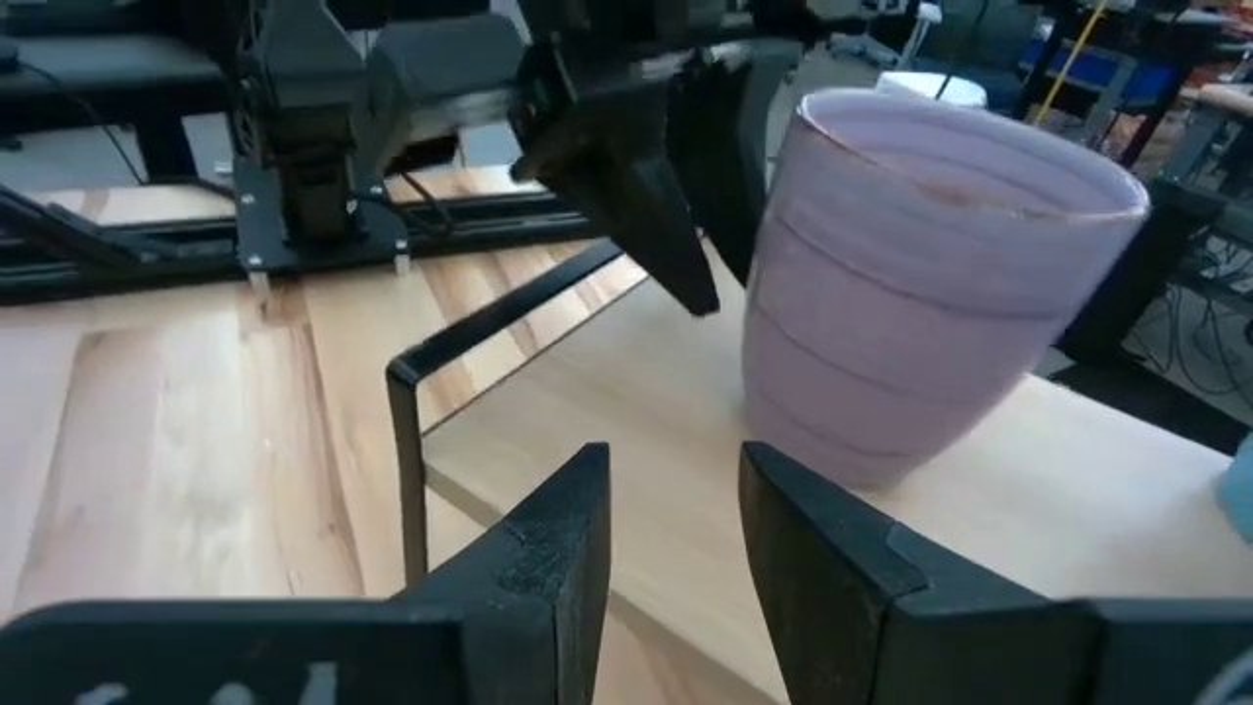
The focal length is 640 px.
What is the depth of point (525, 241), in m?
0.597
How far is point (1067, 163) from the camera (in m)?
0.171
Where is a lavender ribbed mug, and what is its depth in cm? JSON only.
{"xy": [950, 224], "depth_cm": 13.3}
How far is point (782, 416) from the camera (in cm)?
19.0
